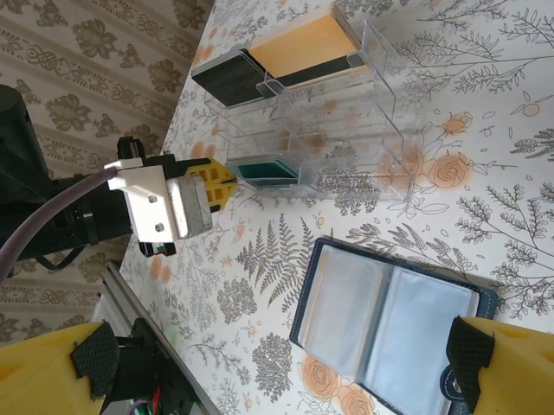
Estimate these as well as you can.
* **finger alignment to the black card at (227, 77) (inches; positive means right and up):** [-2, 2]
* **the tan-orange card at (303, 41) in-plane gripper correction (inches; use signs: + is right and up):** [1, 3]
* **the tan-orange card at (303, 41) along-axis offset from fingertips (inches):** 8
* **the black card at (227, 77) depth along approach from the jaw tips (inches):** 11
